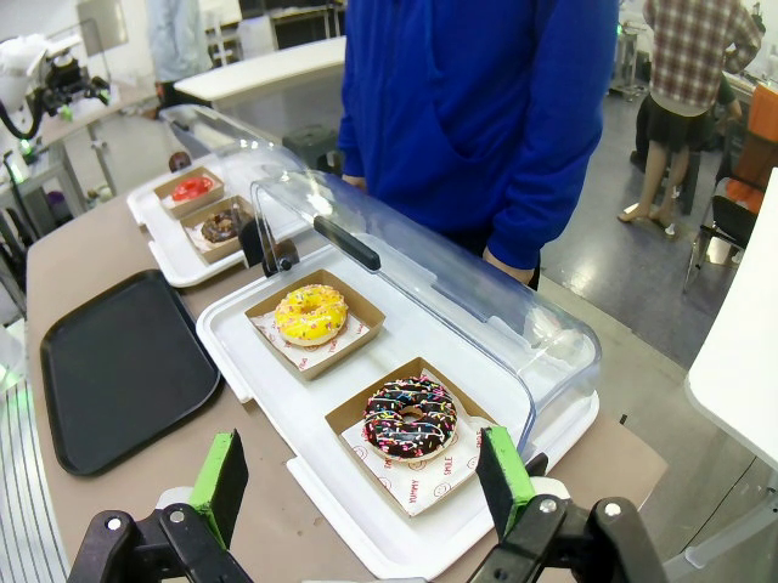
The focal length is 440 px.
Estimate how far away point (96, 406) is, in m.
0.493
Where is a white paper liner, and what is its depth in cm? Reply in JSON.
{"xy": [417, 485], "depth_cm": 40.4}
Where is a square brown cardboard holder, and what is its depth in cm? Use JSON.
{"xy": [362, 310], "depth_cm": 56.5}
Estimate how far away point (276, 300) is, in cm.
59.1
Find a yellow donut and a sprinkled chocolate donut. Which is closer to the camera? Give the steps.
Yellow donut: at (311, 312), depth ≈ 55.3 cm
Sprinkled chocolate donut: at (419, 437), depth ≈ 41.0 cm
Compare the depths: 41.0 < 55.3
Closer: sprinkled chocolate donut
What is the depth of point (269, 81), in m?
1.626
